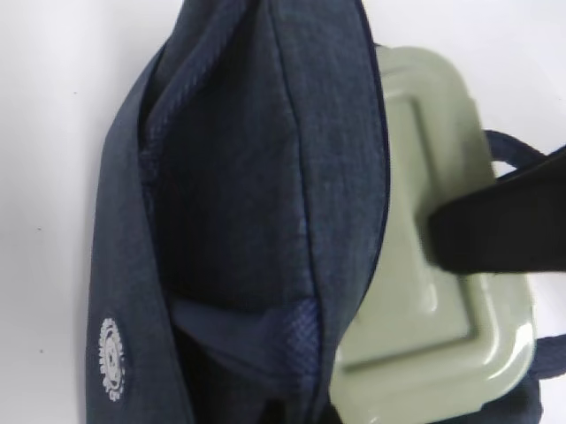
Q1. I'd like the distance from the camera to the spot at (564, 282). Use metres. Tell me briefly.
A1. The distance between the lens and the spot at (564, 282) is 0.387 m.

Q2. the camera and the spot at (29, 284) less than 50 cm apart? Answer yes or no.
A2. yes

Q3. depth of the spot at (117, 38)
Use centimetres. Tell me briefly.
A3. The spot at (117, 38) has a depth from the camera of 34.2 cm.

